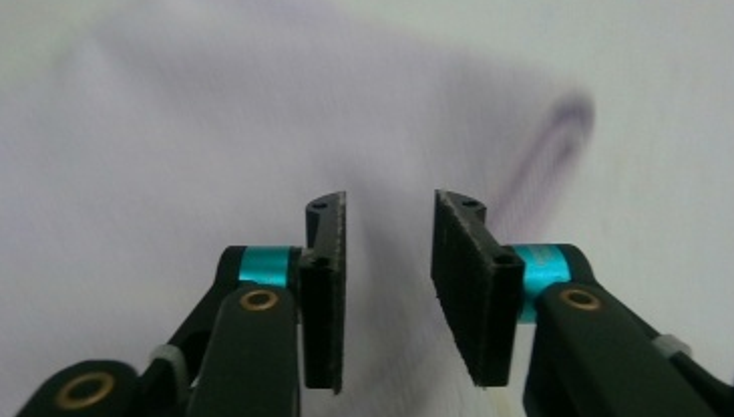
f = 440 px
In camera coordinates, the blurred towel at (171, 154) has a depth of 18 cm.
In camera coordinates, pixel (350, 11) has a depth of 23 cm.
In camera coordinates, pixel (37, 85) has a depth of 20 cm.
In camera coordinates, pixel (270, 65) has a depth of 21 cm.
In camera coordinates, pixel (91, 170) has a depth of 17 cm.
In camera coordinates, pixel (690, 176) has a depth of 18 cm.
